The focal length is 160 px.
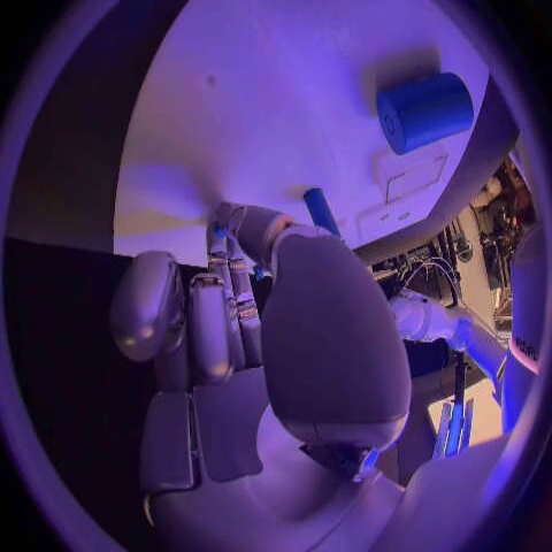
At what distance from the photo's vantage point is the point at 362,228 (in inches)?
8.60

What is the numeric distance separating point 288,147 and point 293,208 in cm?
6.2

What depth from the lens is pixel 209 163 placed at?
0.277 feet

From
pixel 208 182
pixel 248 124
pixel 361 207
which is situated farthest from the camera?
pixel 361 207

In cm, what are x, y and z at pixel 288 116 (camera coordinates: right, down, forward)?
(0.9, -7.1, 7.0)

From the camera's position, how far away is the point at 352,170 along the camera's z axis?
0.114 metres

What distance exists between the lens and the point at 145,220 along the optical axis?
0.341ft

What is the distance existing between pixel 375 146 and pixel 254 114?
0.316 ft

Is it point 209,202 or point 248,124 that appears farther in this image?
point 209,202

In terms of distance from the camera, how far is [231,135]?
0.072 m

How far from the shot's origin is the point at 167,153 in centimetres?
6.8

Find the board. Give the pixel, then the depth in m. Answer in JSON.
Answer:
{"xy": [289, 116], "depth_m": 0.070}

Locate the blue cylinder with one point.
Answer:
[423,112]

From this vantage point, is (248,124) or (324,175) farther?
(324,175)

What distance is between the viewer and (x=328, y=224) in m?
0.108

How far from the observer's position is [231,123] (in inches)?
2.63

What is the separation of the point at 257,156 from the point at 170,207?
7.5 centimetres

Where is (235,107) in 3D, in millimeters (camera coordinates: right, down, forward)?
(-19, -68, 60)

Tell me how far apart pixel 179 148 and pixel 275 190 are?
0.250 ft
